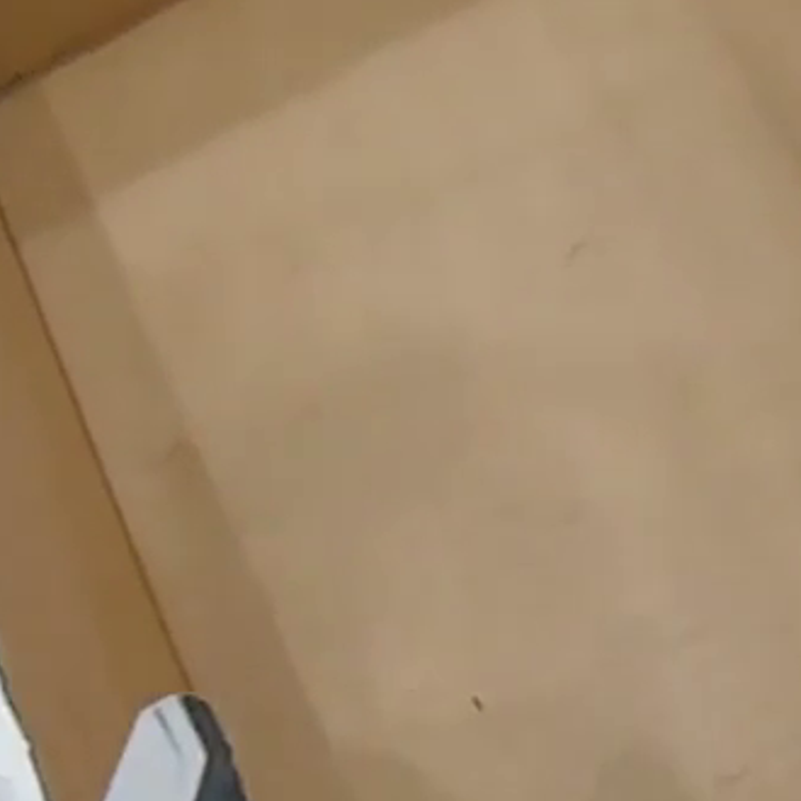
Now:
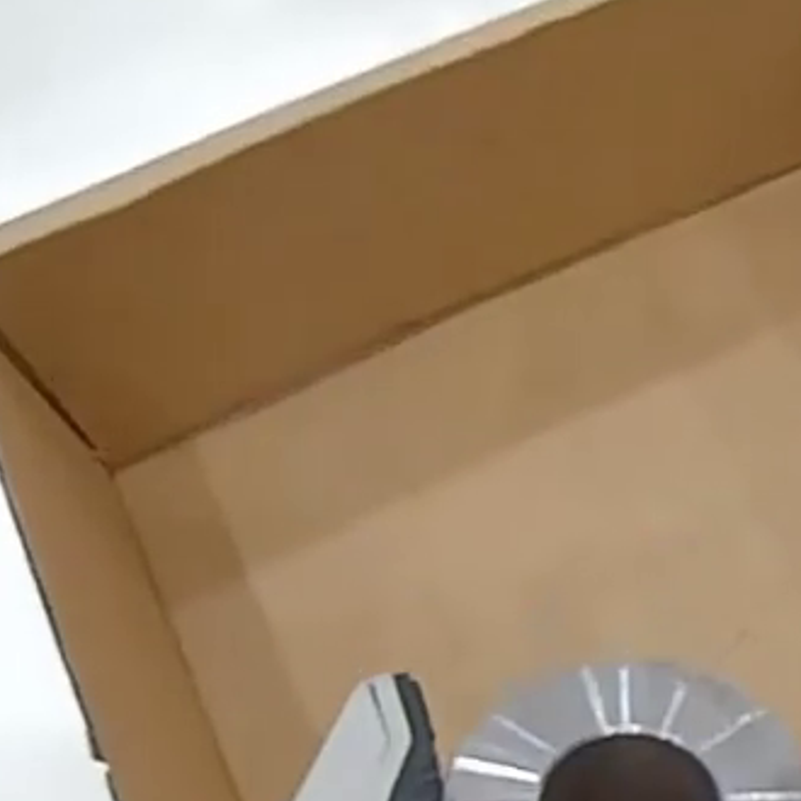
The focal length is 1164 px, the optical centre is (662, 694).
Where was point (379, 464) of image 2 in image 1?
[227, 90]
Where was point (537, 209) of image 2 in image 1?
out of view
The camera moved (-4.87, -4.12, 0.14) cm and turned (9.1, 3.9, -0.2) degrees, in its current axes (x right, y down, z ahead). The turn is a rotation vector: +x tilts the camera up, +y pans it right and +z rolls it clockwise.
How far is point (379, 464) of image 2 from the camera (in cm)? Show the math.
In image 1: (227, 90)
Lens distortion: too large to triangulate
Depth by eye: about 26.1 cm
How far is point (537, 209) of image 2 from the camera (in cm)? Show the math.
In image 1: out of view, so can't triangulate
Depth by eye: about 25.7 cm
